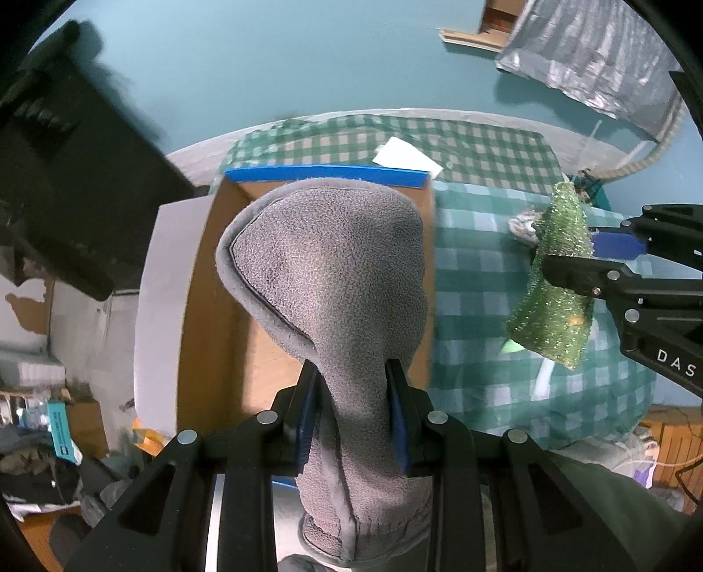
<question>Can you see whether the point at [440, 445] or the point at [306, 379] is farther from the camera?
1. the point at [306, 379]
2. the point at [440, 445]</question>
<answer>1</answer>
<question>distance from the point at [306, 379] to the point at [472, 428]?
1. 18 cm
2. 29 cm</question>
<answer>2</answer>
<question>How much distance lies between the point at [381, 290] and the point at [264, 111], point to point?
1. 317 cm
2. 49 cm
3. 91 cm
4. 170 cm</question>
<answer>3</answer>
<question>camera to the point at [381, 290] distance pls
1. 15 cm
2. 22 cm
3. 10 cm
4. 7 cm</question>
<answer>3</answer>
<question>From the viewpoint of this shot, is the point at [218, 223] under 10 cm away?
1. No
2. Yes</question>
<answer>1</answer>
